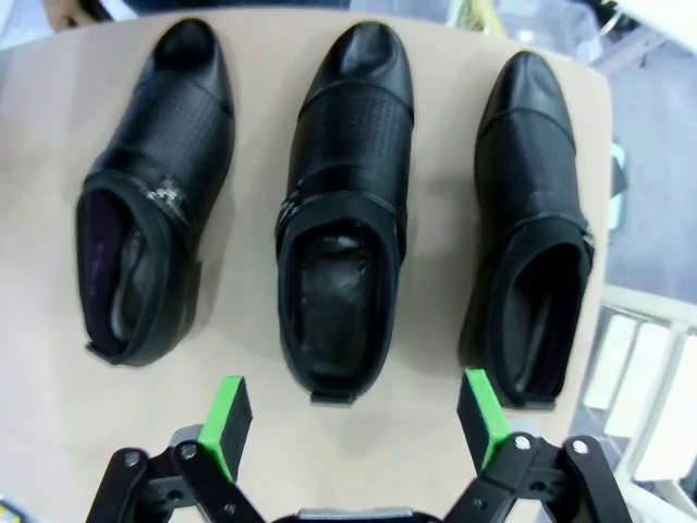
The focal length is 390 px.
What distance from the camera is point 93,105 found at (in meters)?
0.296

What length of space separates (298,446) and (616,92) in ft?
5.133

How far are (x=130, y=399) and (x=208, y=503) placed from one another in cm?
30.6

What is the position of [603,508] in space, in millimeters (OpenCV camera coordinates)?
(57, 54, 63)

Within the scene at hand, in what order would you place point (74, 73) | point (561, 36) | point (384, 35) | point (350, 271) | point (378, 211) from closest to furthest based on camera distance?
point (378, 211)
point (350, 271)
point (384, 35)
point (74, 73)
point (561, 36)

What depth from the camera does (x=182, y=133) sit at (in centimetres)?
25.1

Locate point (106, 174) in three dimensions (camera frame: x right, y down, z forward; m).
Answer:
(-0.148, -0.058, 0.206)

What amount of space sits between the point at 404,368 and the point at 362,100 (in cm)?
20.7

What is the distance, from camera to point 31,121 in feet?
0.971

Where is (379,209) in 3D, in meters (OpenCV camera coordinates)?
(0.017, -0.032, 0.212)

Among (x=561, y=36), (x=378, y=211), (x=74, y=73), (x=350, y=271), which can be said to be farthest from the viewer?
(x=561, y=36)

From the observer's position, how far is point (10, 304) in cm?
31.1

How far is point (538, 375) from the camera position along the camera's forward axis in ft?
0.787

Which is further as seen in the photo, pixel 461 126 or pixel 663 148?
pixel 663 148

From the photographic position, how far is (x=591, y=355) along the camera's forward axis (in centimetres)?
121.2

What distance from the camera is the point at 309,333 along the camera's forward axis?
0.790ft

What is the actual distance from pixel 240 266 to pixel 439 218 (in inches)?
6.40

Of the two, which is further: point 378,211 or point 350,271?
point 350,271

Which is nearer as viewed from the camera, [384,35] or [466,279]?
[384,35]

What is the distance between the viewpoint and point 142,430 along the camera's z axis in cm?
31.9

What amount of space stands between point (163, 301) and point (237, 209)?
0.101 meters

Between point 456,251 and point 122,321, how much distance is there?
263 millimetres

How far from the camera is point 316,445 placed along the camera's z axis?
1.045 ft
